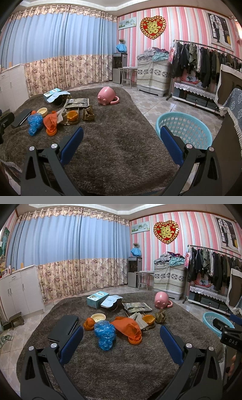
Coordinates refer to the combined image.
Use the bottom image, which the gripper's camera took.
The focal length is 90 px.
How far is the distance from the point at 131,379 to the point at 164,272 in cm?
225.0

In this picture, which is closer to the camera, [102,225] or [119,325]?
[119,325]

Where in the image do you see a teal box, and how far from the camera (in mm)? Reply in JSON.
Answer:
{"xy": [97, 299], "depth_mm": 445}

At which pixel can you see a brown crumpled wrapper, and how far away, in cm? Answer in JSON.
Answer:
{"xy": [160, 317], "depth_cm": 32.7}

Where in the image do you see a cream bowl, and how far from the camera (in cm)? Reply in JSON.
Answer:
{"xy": [98, 317], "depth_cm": 37.0}

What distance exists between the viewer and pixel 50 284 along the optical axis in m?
1.748

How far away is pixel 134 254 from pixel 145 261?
0.414 m

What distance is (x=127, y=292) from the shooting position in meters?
2.510

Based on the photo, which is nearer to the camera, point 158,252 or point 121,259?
point 158,252

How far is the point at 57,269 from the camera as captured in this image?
177.1cm

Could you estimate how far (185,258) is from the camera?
1.489 metres

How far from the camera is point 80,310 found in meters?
0.428

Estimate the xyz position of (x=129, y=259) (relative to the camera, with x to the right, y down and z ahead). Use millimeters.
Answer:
(269, -1334, 2888)

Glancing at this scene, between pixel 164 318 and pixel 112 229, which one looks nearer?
pixel 164 318

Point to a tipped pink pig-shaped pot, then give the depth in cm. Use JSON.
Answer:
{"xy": [162, 302], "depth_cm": 43.0}

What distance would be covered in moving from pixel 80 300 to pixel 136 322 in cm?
38.1

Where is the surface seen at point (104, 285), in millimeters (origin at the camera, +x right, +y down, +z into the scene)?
(-524, -461, 2837)

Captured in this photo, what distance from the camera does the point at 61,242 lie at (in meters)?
1.588

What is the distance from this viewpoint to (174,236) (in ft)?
5.926

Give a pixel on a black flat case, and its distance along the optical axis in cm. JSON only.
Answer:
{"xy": [64, 330], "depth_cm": 27.1}

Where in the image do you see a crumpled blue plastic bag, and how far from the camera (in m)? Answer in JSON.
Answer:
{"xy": [104, 335], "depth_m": 0.235}

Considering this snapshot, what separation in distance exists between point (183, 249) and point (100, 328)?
2.680m

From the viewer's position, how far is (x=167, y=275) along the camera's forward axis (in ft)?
6.346
